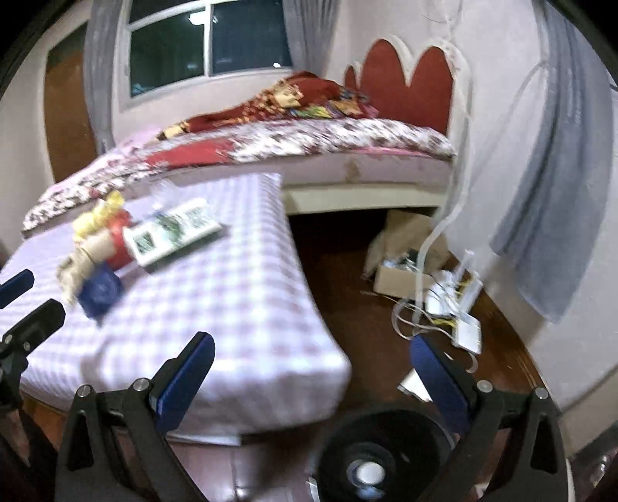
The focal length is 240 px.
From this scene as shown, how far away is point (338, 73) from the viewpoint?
1.533m

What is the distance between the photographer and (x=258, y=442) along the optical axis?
445 mm

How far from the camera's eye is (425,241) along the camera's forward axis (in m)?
0.901

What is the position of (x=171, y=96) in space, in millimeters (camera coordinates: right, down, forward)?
(-1198, -1455, 1380)

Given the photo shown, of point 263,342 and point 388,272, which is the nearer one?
point 263,342

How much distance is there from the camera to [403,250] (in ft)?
3.153

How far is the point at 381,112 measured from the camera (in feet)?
3.716

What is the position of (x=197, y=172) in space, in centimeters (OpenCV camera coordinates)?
(-32.5, -26.7, 58.7)

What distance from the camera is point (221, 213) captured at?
40.0cm

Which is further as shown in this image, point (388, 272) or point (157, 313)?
point (388, 272)

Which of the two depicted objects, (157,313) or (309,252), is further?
(309,252)

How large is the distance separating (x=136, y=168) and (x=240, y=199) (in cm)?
45.5

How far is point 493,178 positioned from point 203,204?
0.871 meters

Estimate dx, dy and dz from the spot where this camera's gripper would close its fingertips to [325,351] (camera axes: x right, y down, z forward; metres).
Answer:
(0.012, 0.039, 0.071)

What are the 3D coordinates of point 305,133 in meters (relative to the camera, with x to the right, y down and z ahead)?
(-0.017, -0.405, 0.644)

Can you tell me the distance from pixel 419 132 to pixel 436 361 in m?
0.847

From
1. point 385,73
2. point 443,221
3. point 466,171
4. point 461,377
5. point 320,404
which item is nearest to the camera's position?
point 461,377

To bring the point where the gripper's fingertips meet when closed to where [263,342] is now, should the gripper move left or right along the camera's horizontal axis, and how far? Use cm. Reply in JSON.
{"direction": "left", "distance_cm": 4.3}

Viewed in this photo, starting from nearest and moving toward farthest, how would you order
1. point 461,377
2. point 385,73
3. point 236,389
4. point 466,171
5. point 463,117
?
point 461,377 → point 236,389 → point 463,117 → point 466,171 → point 385,73

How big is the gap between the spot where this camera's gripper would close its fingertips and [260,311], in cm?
10.7

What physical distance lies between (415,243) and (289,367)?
905 mm

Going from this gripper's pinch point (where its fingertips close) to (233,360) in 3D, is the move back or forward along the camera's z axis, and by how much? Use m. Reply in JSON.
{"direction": "forward", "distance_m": 0.053}

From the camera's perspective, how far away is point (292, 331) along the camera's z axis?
21.3 cm

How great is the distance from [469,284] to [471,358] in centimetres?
25.0

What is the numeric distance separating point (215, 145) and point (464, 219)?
939 mm

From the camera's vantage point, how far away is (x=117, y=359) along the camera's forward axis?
168 mm

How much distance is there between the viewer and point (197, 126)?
113.2 centimetres
